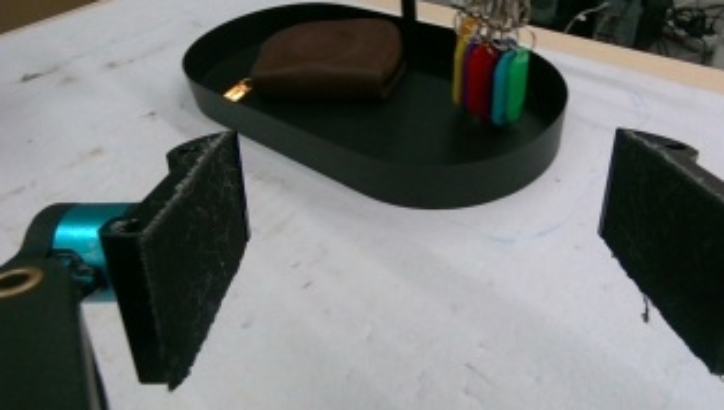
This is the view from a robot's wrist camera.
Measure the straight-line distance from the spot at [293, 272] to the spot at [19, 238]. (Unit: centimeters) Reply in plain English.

In the real scene, the spot at [293, 272] and the spot at [19, 238] are separated by 16.8 centimeters, point to point.

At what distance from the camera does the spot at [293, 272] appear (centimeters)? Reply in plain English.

The z-distance from the camera to the spot at [293, 272] is 24.7 centimeters.

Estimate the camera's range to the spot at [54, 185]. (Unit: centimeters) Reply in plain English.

The camera is separated from the spot at [54, 185] by 32.8 centimeters.

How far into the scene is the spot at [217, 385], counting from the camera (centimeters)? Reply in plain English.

In camera coordinates, the spot at [217, 385] has a depth of 20.7 centimeters.

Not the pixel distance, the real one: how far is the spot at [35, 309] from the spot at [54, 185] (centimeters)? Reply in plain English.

The distance of the spot at [35, 309] from the spot at [54, 185] is about 31.0 centimeters.

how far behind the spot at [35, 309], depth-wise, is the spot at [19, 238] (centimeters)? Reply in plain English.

Taking the spot at [35, 309] as the reference, the spot at [19, 238] is farther away by 23.0 centimeters.

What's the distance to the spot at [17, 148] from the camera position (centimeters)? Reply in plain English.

From the lens, the spot at [17, 148] is about 36.9 centimeters away.

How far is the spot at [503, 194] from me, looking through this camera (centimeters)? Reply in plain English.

The range from the camera to the spot at [503, 194] is 26.6 centimeters.

